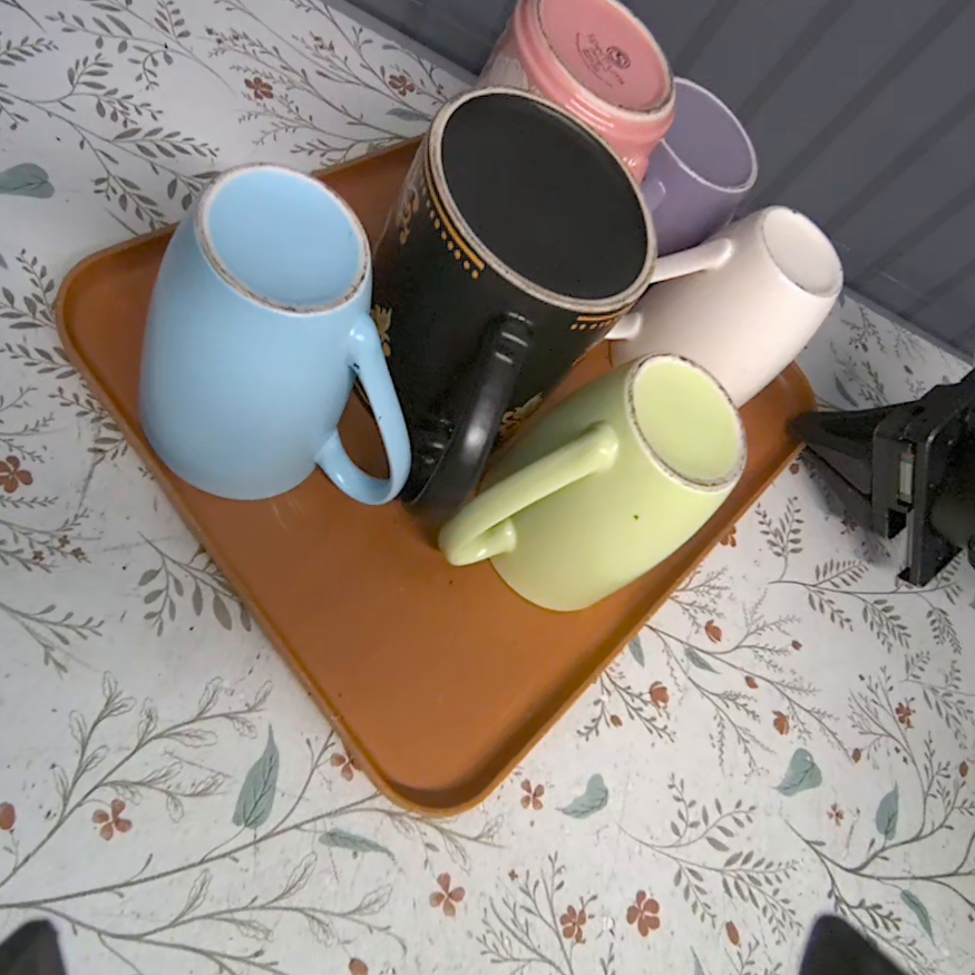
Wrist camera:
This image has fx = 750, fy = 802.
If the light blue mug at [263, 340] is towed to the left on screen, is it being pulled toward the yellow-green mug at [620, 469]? no
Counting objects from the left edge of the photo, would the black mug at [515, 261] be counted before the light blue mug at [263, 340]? no
